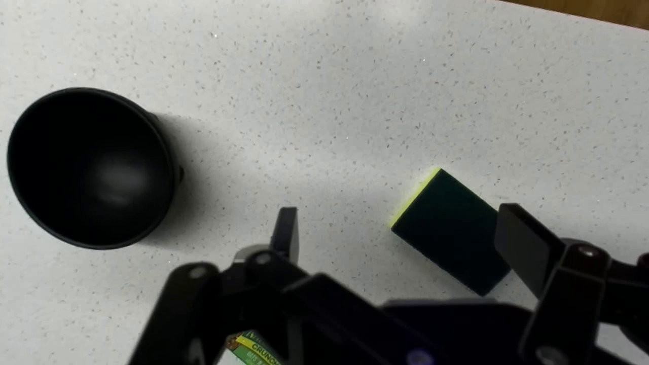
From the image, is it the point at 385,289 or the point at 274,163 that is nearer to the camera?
the point at 274,163

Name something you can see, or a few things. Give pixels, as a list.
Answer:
- packet [255,349]

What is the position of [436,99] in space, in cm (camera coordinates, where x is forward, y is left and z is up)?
(31.8, -9.4, 6.8)

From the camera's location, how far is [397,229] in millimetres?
329

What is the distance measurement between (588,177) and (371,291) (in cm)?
22.3

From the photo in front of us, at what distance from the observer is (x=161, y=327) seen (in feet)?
0.276

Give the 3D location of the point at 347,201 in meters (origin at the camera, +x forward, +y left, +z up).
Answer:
(0.339, -0.018, -0.021)

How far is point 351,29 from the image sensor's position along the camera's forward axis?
0.307m

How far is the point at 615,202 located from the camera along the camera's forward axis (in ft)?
1.105

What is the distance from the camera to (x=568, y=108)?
319 mm

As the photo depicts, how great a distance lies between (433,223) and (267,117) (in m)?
0.173

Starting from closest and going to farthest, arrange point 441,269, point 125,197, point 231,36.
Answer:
point 231,36
point 125,197
point 441,269

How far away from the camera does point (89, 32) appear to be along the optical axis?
0.309m

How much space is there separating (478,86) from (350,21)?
0.122 m

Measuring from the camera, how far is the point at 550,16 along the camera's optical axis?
0.304 m

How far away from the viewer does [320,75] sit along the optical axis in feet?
1.032

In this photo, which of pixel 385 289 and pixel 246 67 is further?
pixel 385 289

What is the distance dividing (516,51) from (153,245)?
366 millimetres
